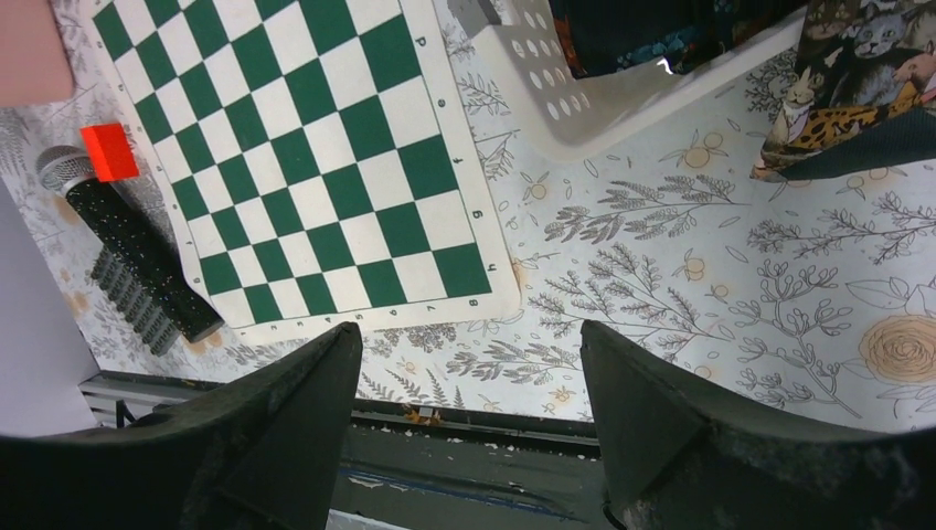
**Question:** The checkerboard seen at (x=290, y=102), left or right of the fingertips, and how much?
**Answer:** left by 13.3 centimeters

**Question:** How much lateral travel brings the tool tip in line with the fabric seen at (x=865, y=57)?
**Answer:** right by 12.1 centimeters

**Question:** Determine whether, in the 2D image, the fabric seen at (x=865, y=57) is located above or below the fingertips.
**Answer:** above

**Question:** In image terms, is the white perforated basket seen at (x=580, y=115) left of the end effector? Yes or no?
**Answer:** no

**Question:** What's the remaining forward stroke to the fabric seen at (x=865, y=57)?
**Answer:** 6.1 centimeters

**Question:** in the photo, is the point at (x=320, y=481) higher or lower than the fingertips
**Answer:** lower

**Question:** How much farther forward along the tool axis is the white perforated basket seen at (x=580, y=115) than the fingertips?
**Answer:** 11.8 centimeters

